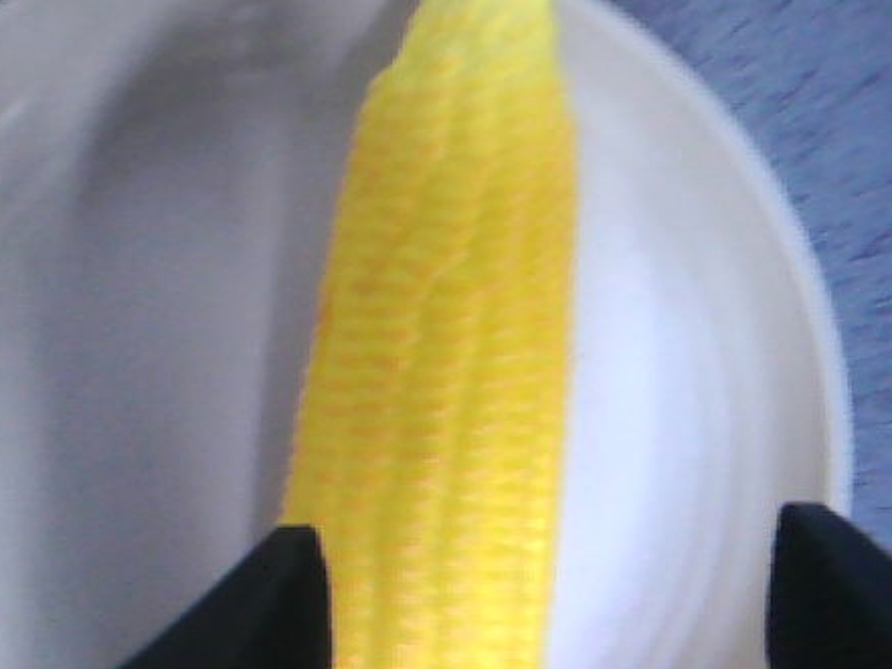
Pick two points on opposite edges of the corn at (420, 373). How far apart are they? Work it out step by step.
Real span ≈ 4.3 cm
Edges: (311, 365), (565, 384)
Span in pixels = √((565 − 311)² + (384 − 365)²) = 255 px
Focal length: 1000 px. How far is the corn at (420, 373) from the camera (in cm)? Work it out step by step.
Distance from the camera = focal length × real span ÷ span in pixels = 1000 × 4.3 ÷ 255 = 16.9 cm
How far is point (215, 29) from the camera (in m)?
0.186
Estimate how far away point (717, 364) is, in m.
0.206
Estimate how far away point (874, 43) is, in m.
0.229
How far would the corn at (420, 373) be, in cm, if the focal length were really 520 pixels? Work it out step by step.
Distance from the camera = focal length × real span ÷ span in pixels = 520 × 4.3 ÷ 255 = 8.8 cm
